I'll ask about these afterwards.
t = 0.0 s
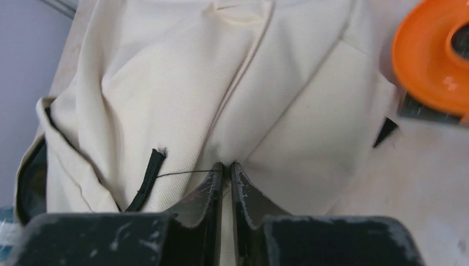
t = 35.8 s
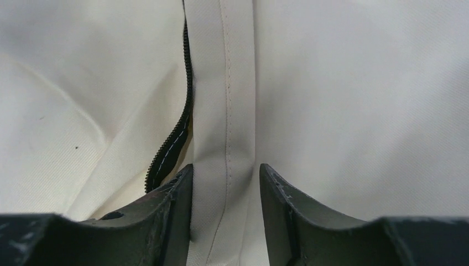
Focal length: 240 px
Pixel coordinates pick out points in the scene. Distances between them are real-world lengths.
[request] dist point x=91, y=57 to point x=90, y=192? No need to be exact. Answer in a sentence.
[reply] As the crow flies, point x=91, y=57 to point x=90, y=192 is 0.08 m.
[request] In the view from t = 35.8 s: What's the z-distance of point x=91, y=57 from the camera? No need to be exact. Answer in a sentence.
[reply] The camera is separated from point x=91, y=57 by 0.14 m.
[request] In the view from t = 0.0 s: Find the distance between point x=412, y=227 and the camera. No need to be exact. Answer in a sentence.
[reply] The depth at point x=412, y=227 is 0.16 m.
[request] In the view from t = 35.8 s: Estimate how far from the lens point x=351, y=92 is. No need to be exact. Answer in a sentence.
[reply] From where the picture was taken, point x=351, y=92 is about 0.15 m away.
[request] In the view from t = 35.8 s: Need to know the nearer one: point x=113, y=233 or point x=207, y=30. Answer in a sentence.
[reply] Of point x=113, y=233 and point x=207, y=30, the camera is closer to point x=113, y=233.
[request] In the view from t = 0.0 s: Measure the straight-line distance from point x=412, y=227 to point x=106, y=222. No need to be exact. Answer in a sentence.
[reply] Taking depth into account, point x=412, y=227 and point x=106, y=222 are 0.19 m apart.
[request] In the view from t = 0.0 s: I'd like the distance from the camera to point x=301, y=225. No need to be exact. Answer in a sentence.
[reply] Point x=301, y=225 has a depth from the camera of 0.03 m.
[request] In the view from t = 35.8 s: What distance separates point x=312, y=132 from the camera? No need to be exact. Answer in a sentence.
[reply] The estimated depth of point x=312, y=132 from the camera is 0.15 m.
